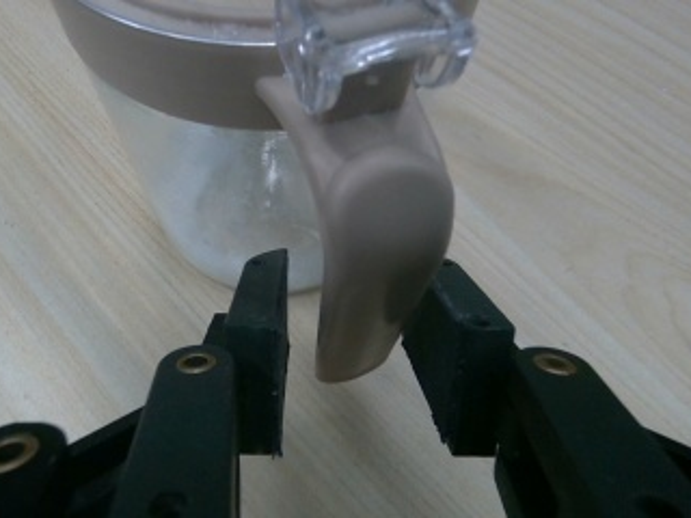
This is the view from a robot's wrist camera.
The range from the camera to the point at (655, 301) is 16 centimeters.
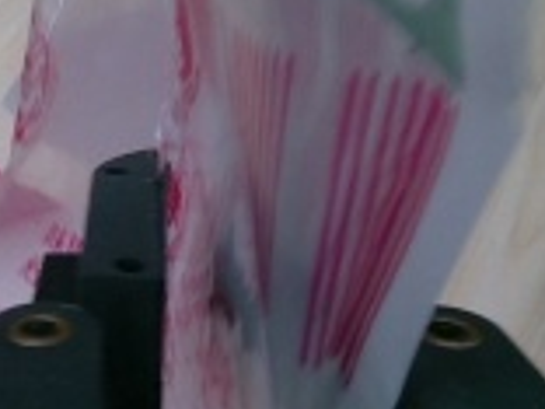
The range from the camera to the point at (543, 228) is 24 centimeters.
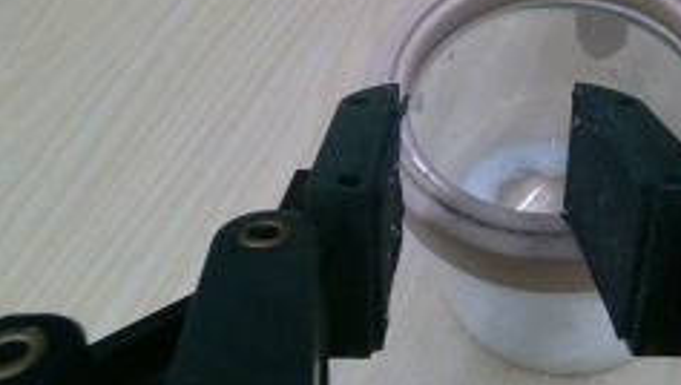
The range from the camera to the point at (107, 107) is 30 centimeters.
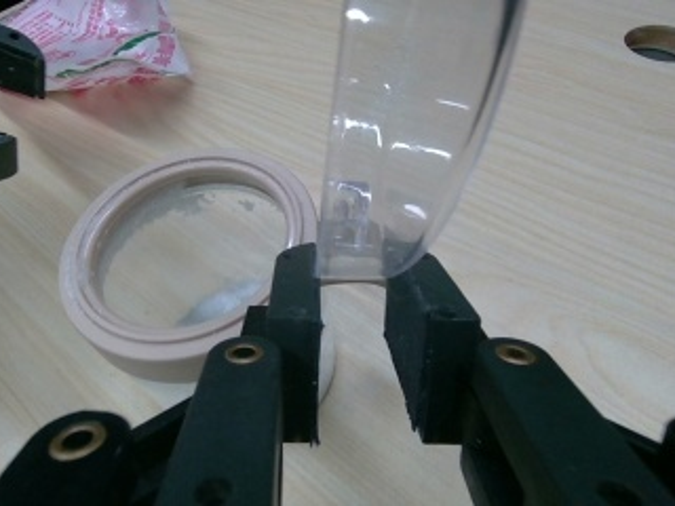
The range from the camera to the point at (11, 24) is 34 centimeters.
